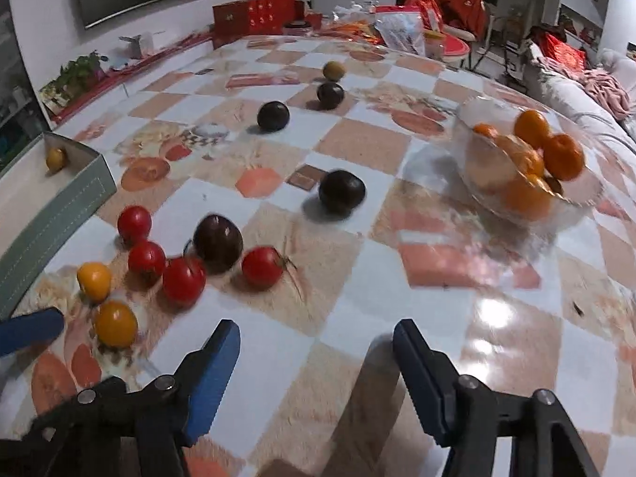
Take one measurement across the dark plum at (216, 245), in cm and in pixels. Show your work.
Actual size: about 2.6 cm
Edge pixels: (195, 228), (237, 261)
Size in the image = sqrt((237 - 195)^2 + (261 - 228)^2) = 53 px
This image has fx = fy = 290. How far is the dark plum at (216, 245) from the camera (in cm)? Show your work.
Depth = focal length * actual size / size in the image = 290 * 2.6 / 53 = 14.2 cm
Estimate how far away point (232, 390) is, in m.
0.107
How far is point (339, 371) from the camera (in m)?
0.113
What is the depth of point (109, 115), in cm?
27.7
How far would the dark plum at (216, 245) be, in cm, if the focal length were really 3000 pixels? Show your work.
Depth = focal length * actual size / size in the image = 3000 * 2.6 / 53 = 147.2 cm
